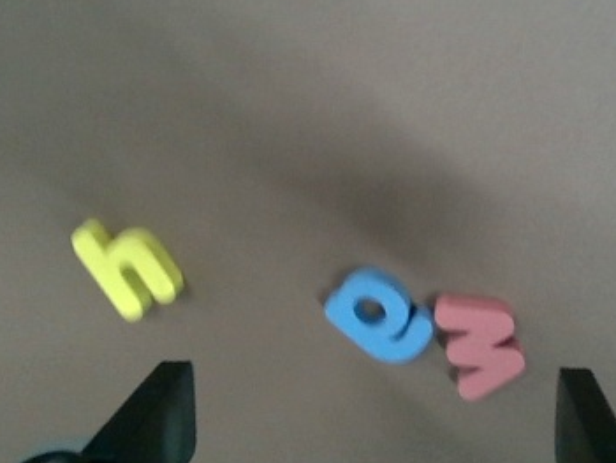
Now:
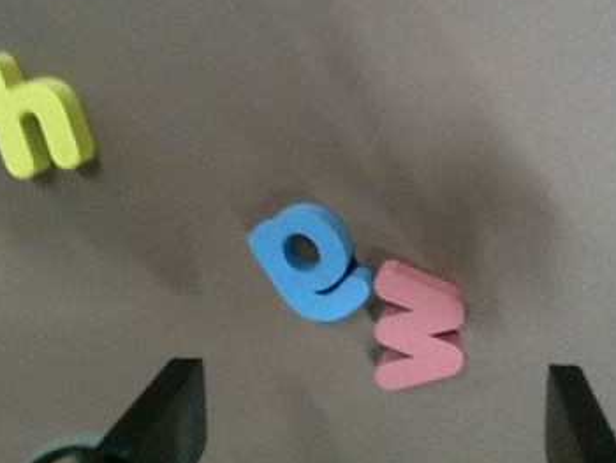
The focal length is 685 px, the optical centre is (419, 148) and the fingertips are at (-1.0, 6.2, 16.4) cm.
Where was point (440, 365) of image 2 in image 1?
[506, 368]
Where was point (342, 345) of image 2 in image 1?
[424, 375]
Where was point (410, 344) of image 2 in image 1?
[478, 358]
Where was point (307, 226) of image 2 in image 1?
[368, 288]
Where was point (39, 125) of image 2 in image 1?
[136, 272]
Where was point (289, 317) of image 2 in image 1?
[373, 365]
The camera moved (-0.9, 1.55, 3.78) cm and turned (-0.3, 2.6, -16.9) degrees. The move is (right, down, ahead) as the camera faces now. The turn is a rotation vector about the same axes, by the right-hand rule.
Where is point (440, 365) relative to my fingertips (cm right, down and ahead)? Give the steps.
Match in image 1: (506, 368)
Lens distortion: small
Without the rotation = (506, 368) rotated by (0.3, -2.6, 16.9) degrees = (408, 375)
Shift in x = 408 - 440 = -32 px
Pixels from centre = 408 - 419 = -11 px
Depth = (focal length * move right - pixels from centre * move ahead) / shift = (685 * (-0.9) - (-11) * 3.78) / (-32) = (-616.5 - (-41.58)) / (-32) = -574.92 / (-32) = 18.0 cm
Right of the camera = (x - centre x) * depth / focal length = (440 - 419) * 18.0 / 685 = 0.6 cm
Down from the camera = (y - centre y) * depth / focal length = (365 - 148) * 18.0 / 685 = 5.7 cm
From the fingertips = (right, down, depth) - fingertips = (0.6, 5.7, 18.0) - (-1.0, 6.2, 16.4) = (1.6, -0.5, 1.6) cm
Between the fingers? no
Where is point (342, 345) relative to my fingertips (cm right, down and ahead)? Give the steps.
Match in image 1: (424, 375)
Lens distortion: small
Without the rotation = (424, 375) rotated by (0.3, -2.6, 16.9) degrees = (328, 359)
Shift in x = 328 - 342 = -14 px
Pixels from centre = 328 - 419 = -91 px
Depth = (focal length * move right - pixels from centre * move ahead) / shift = (685 * (-0.9) - (-91) * 3.78) / (-14) = (-616.5 - (-343.98)) / (-14) = -272.52 / (-14) = 19.5 cm
Right of the camera = (x - centre x) * depth / focal length = (342 - 419) * 19.5 / 685 = -2.2 cm
Down from the camera = (y - centre y) * depth / focal length = (345 - 148) * 19.5 / 685 = 5.6 cm
From the fingertips = (right, down, depth) - fingertips = (-2.2, 5.6, 19.5) - (-1.0, 6.2, 16.4) = (-1.2, -0.6, 3.1) cm
Between the fingers? no
